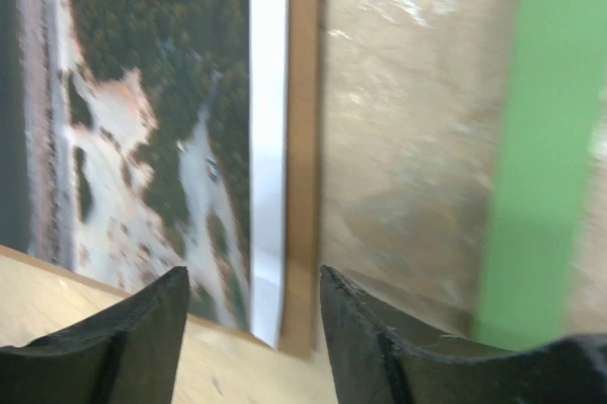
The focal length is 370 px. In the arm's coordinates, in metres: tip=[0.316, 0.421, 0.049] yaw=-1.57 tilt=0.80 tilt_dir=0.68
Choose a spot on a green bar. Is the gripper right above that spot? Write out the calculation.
Green bar: at (565, 27)
Going straight down, the gripper lands at: (279, 261)
Error right in the picture: about 0.087 m
Error up in the picture: about 0.082 m
Picture right, in the arm's axes = (cos(yaw), sin(yaw)) = (cos(-1.57), sin(-1.57)) = (0.001, -1.000)
Picture up, in the arm's axes = (-sin(yaw), cos(yaw)) = (1.000, 0.001)
Move = error right * picture right + error up * picture up = 0.087 * (0.001, -1.000) + 0.082 * (1.000, 0.001) = (0.082, -0.087) m
Target = tip + move = (0.316, 0.421) + (0.082, -0.087) = (0.398, 0.334) m
Distance to move = sqrt(0.082^2 + (-0.087)^2) = 0.120 m
Lined up (within 0.02 m)? 0.120 >= 0.02, so no
